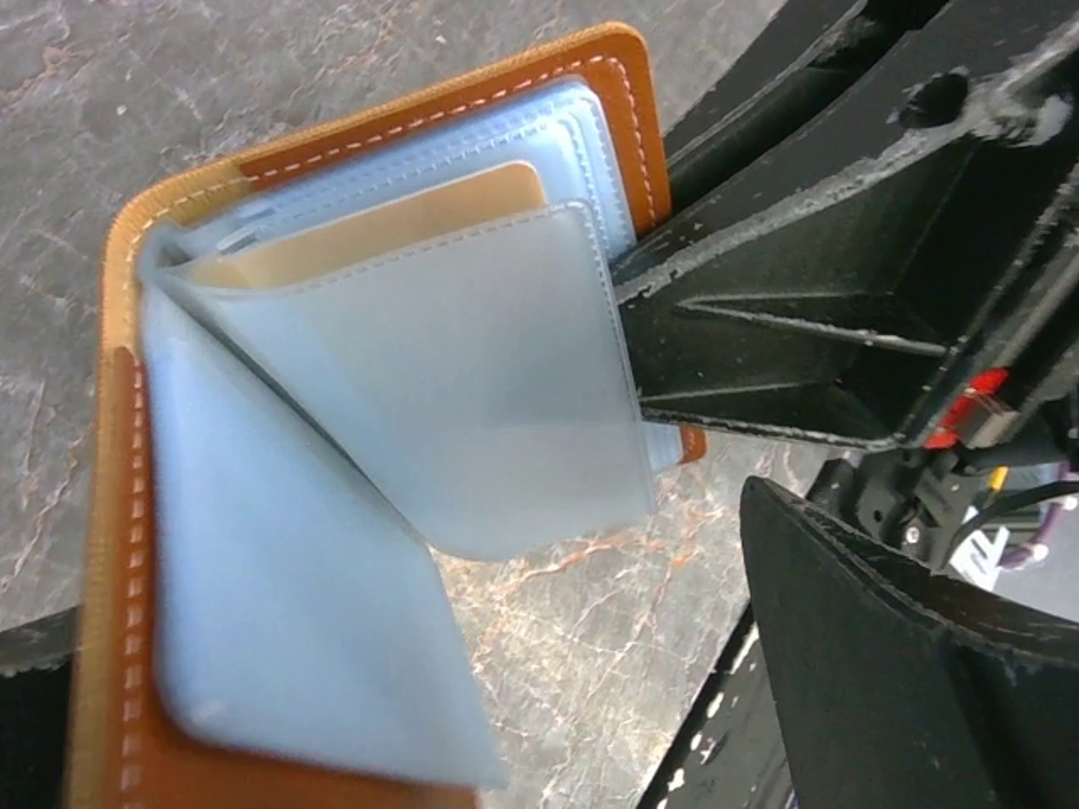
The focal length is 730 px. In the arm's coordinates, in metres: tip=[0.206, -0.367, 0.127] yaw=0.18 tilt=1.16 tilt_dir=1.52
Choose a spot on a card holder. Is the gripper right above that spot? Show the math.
Card holder: pixel (444, 349)
Where the gripper would land: (543, 497)
Gap right in the picture ≈ -0.030 m
Gap up in the picture ≈ 0.021 m
Picture right, in the arm's axes = (cos(yaw), sin(yaw)) = (cos(0.18), sin(0.18)) = (0.984, 0.179)
Picture up, in the arm's axes = (-sin(yaw), cos(yaw)) = (-0.179, 0.984)
Move = gap right * picture right + gap up * picture up = -0.030 * (0.984, 0.179) + 0.021 * (-0.179, 0.984) = (-0.033, 0.015) m
Target = tip + move = (0.206, -0.367) + (-0.033, 0.015) = (0.173, -0.352) m
Length of the move = sqrt((-0.033)^2 + 0.015^2) = 0.036 m
Lined up (within 0.02 m)? 0.036 >= 0.02, so no
